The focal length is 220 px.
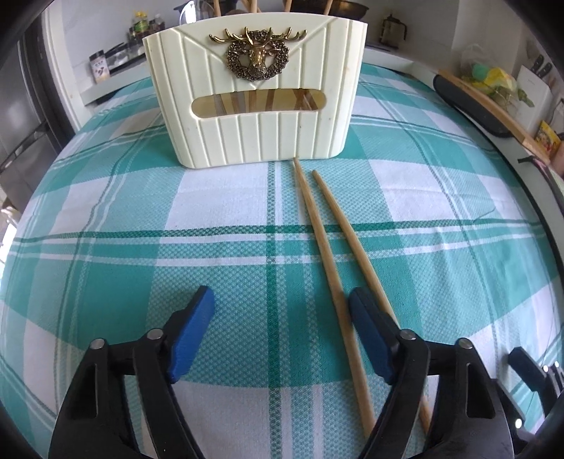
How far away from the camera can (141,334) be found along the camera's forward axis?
0.336 feet

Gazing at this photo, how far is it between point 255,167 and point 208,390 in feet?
0.542

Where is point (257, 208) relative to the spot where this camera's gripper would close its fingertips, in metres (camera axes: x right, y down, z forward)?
(-0.016, -0.053, 0.023)

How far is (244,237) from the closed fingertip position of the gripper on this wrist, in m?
0.041

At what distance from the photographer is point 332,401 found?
8.6 cm

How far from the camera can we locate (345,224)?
0.142 m

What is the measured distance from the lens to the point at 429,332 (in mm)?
103

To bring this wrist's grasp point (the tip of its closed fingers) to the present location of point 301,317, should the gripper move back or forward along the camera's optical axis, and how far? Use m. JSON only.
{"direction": "back", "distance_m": 0.018}

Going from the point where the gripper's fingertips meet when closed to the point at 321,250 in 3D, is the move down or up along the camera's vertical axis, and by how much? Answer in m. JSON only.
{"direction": "up", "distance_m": 0.024}

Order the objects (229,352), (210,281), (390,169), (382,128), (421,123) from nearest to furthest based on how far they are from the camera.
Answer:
1. (229,352)
2. (210,281)
3. (390,169)
4. (382,128)
5. (421,123)

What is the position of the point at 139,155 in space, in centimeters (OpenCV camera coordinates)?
(-15.8, -8.8, 19.6)

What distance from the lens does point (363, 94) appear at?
0.291m

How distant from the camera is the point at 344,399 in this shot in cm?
8.6

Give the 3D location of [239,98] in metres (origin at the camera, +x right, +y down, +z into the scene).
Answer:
(-0.028, -0.094, 0.128)

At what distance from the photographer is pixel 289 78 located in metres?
0.118

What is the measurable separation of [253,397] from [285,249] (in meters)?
0.090

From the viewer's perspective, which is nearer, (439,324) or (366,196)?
(439,324)

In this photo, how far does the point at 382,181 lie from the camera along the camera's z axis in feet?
0.564

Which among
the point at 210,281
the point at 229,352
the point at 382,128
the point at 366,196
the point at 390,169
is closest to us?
the point at 229,352

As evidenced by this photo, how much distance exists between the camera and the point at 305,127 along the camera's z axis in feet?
0.506

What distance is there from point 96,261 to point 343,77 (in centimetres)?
23.1

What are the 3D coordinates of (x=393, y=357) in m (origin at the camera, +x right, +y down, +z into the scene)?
(0.042, 0.046, 0.063)

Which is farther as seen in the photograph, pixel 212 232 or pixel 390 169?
pixel 390 169

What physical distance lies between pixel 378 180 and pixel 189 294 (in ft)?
0.561

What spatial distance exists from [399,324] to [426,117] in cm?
34.5

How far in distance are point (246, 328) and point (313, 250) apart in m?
0.063
